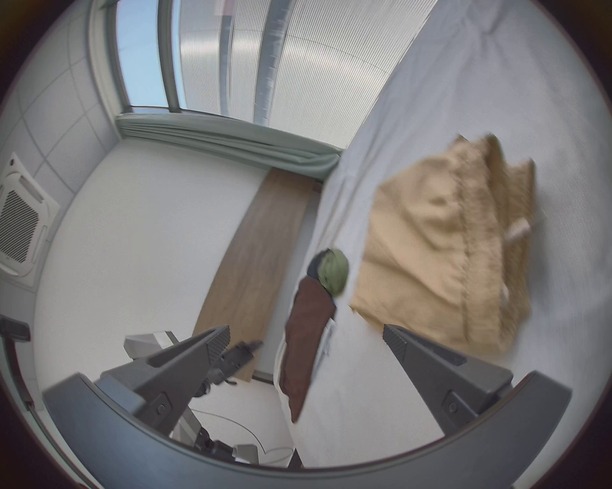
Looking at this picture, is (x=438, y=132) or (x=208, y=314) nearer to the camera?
(x=438, y=132)

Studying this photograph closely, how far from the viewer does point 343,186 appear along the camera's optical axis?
713 millimetres

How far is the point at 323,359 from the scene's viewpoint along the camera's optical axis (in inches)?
14.06

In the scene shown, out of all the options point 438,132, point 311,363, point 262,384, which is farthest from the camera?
point 262,384

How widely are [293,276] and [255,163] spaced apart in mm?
972

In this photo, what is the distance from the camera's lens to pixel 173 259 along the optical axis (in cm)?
89.4

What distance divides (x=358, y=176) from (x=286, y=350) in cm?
66.8

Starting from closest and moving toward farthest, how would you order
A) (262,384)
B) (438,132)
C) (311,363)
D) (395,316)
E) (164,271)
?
(395,316)
(438,132)
(311,363)
(262,384)
(164,271)

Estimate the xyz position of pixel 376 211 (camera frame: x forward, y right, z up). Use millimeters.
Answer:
(275, 127, 60)

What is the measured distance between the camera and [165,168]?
1112 mm

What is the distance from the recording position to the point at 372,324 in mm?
227

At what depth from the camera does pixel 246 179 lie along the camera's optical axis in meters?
1.249

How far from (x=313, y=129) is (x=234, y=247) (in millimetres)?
975

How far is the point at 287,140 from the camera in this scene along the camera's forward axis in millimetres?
1071

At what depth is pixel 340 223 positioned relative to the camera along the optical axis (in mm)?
589

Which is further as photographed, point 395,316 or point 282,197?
point 282,197

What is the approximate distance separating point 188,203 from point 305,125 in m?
1.026

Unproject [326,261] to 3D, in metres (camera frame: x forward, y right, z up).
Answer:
(0.489, 0.065, -0.047)

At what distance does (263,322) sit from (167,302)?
608 millimetres

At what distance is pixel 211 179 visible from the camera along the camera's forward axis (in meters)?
1.178

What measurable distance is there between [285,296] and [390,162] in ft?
2.833

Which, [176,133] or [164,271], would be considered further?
[176,133]

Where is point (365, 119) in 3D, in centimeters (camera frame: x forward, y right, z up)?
(77.8, 34.5, 72.3)
